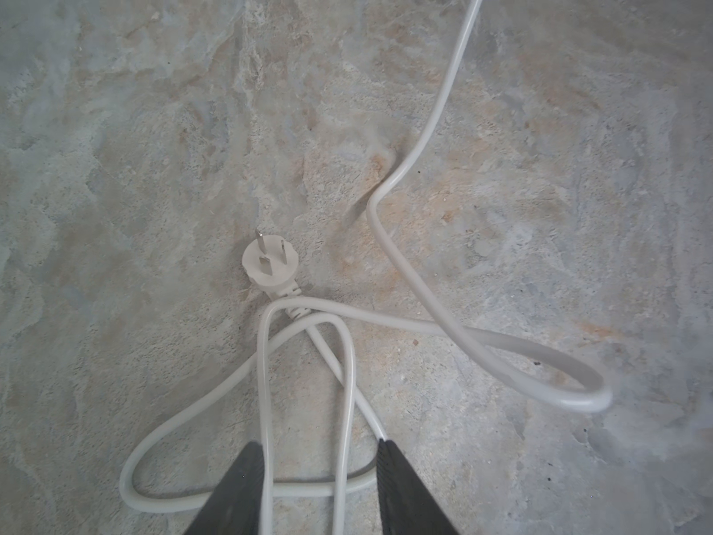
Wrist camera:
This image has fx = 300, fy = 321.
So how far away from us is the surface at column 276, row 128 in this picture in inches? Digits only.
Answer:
8.7
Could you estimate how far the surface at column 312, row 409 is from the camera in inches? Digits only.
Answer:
7.4
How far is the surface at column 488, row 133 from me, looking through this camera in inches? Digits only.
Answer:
9.4
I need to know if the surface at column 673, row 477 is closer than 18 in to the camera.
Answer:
yes
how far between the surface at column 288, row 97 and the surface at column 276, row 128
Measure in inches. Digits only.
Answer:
1.0
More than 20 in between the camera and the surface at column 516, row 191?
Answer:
no
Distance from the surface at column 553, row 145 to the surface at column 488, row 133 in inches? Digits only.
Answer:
1.9
